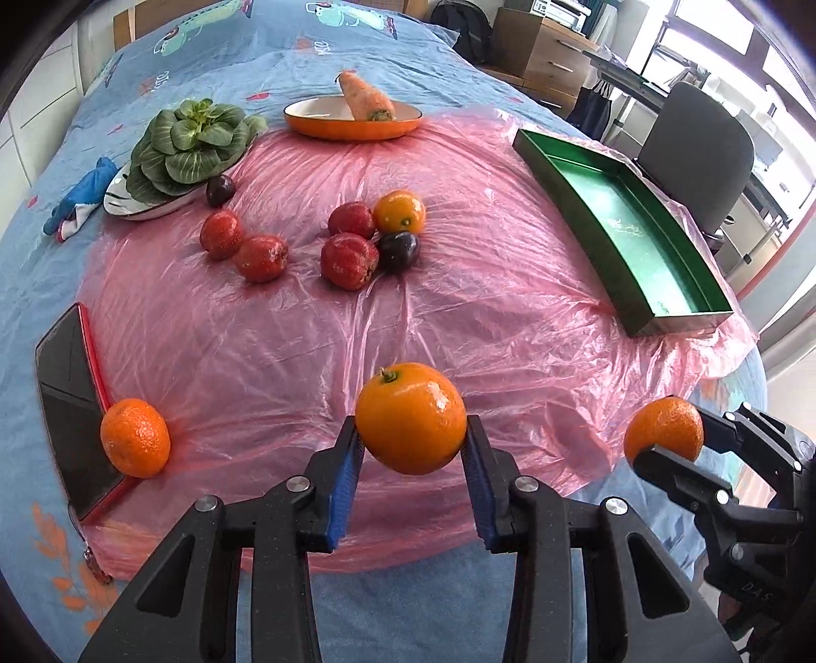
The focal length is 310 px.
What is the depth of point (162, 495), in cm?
11.7
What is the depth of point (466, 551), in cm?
13.0
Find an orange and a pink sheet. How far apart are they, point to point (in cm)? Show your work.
Orange: at (409, 417), depth ~ 9.8 cm
Pink sheet: at (253, 376), depth ~ 15.2 cm
Offset across the image ~ 8.3 cm
Depth offset = 15.2 - 9.8 = 5.4 cm
Straight-line distance = sqrt(offset across the image**2 + depth offset**2) = sqrt(8.3**2 + 5.4**2) = 9.9 cm
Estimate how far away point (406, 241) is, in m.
0.19
